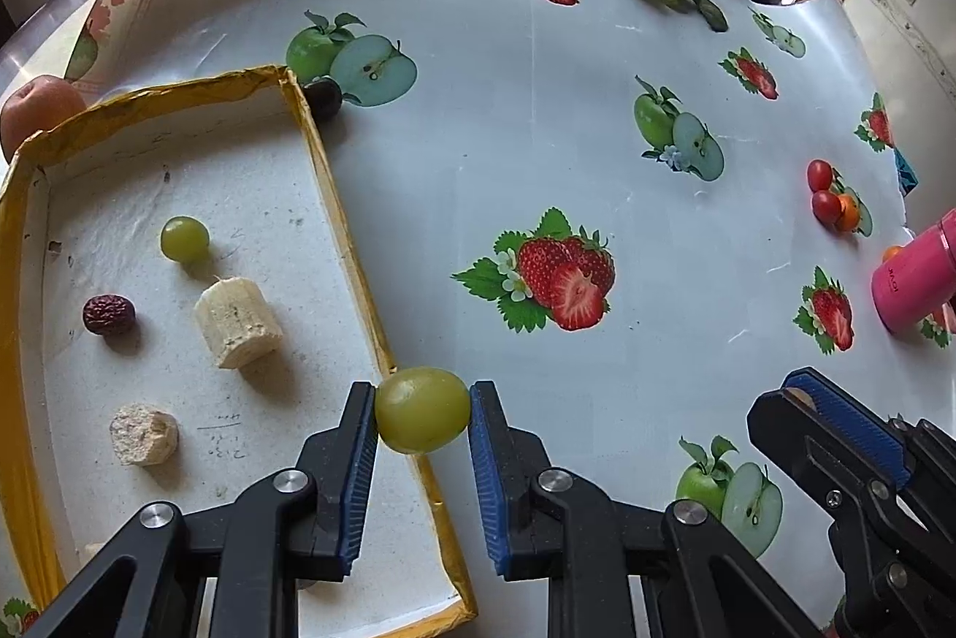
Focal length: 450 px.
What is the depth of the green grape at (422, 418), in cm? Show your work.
Physical size ≈ 2.2 cm
Opposite edges: (422, 367), (422, 452)
Size in the image = 452 - 367 = 85 px
Depth = focal length × physical size / size in the image = 450 × 2.2 / 85 = 11.6 cm
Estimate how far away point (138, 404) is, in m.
0.172
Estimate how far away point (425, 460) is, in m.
0.161
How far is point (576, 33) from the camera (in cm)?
30.4
